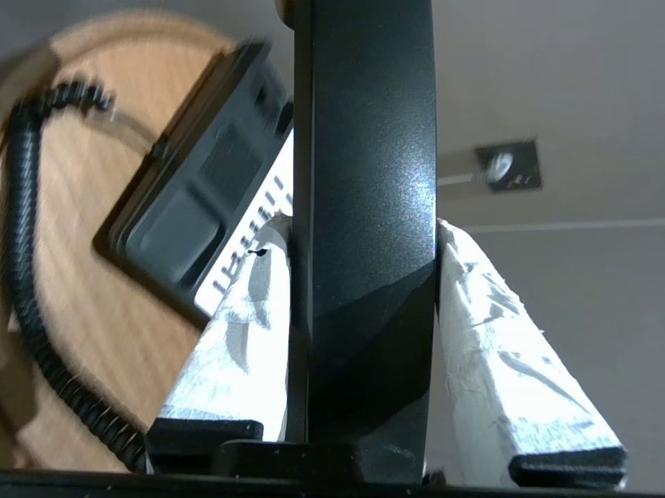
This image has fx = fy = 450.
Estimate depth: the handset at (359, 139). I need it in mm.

About 119 millimeters

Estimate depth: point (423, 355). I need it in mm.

About 122 millimeters

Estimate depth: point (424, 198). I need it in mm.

About 121 millimeters

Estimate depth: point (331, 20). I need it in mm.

About 120 millimeters

